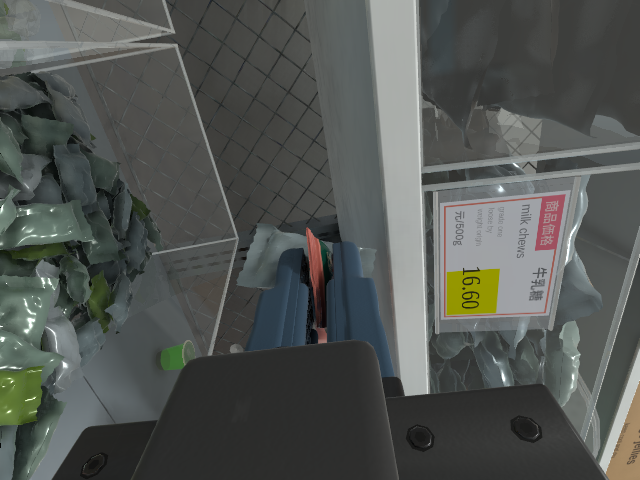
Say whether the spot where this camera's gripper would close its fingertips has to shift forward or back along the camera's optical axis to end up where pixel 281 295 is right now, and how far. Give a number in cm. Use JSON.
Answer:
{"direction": "back", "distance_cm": 3.7}

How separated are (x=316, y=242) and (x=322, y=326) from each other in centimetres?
3.4

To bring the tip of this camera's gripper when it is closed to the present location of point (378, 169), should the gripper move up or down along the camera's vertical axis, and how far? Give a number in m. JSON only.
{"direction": "up", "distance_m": 0.050}

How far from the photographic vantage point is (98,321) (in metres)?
0.328

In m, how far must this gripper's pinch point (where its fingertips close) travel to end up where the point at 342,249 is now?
0.020

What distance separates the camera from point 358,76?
0.185m

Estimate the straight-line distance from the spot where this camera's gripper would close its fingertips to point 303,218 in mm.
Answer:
645

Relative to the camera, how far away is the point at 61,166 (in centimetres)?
28.9

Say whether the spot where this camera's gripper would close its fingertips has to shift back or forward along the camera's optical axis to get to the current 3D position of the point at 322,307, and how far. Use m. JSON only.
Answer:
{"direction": "back", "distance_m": 0.025}

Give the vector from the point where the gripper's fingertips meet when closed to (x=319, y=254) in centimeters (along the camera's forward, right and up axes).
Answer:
(-1.6, -0.1, 0.8)

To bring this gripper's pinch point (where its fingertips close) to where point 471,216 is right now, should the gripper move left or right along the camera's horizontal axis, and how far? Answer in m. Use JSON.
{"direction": "right", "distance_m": 0.071}

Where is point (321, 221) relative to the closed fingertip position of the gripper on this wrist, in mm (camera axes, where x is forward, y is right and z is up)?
(448, 1, 46)

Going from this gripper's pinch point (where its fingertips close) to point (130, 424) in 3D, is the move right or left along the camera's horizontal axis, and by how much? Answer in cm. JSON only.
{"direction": "left", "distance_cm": 4.1}

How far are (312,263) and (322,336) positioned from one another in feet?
0.123

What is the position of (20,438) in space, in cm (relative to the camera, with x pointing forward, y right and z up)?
(22.4, -19.2, -12.7)

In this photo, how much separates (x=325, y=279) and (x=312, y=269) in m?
0.012

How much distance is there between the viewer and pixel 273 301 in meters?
0.119

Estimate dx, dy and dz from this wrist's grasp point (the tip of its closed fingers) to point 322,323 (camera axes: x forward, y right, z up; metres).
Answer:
(-0.028, 0.000, -0.017)

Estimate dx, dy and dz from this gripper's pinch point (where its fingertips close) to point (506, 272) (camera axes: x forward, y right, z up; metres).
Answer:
(0.023, 0.095, -0.003)

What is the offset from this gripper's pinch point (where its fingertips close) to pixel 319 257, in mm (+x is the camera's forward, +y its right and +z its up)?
(-17, -1, 7)
